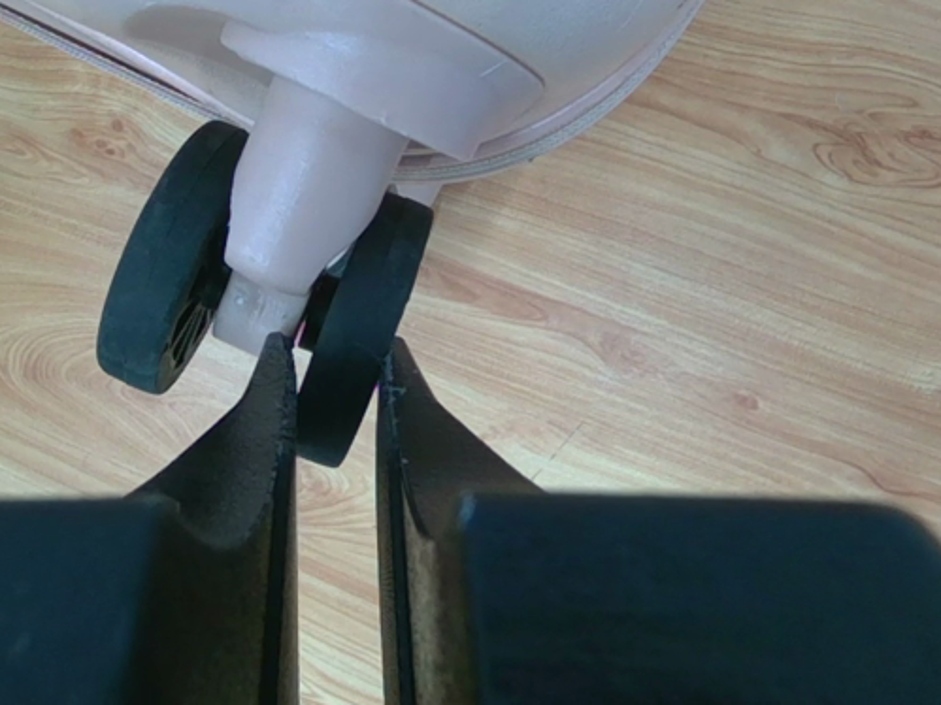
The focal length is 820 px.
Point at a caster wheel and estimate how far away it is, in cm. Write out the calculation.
Location: (168, 278)
Endpoints: (127, 384), (232, 127)
Size in pixels = √((232 - 127)² + (384 - 127)²) = 278 px
Actual size ≈ 4.9 cm
Distance = focal length × actual size / size in pixels = 820 × 4.9 / 278 = 14.5 cm
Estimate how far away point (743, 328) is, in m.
0.307
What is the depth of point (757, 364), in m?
0.307
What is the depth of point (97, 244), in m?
0.351
